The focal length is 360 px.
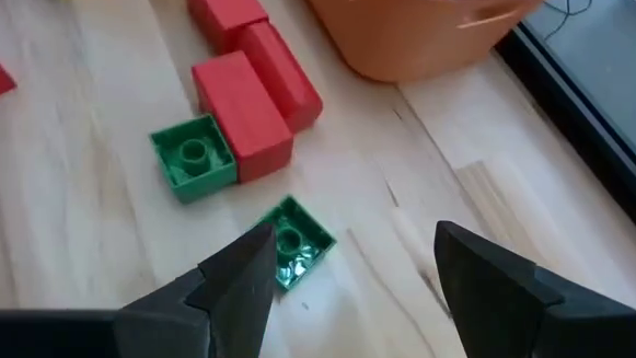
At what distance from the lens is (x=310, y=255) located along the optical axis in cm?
16.5

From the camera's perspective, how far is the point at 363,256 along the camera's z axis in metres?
0.186

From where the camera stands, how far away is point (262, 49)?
198 mm

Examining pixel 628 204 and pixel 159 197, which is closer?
pixel 159 197

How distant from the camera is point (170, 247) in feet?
0.569

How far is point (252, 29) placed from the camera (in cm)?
20.3

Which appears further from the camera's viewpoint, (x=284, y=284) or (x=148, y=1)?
(x=148, y=1)

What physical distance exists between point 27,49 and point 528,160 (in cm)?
31.6

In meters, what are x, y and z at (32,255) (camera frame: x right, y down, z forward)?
(-0.131, 0.035, 0.162)

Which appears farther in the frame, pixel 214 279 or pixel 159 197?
pixel 159 197

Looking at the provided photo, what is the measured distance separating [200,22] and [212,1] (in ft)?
0.081

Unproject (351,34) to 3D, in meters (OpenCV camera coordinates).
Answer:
(0.020, -0.084, 0.205)

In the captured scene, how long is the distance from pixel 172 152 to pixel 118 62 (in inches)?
3.28

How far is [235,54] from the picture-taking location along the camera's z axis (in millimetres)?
191

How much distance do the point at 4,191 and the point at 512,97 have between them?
31.0 cm

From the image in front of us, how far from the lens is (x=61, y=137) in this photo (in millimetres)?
188

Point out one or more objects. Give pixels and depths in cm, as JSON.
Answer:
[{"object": "tilted green block", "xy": [292, 242], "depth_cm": 16.5}]

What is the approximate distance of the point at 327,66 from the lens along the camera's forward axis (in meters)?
0.237
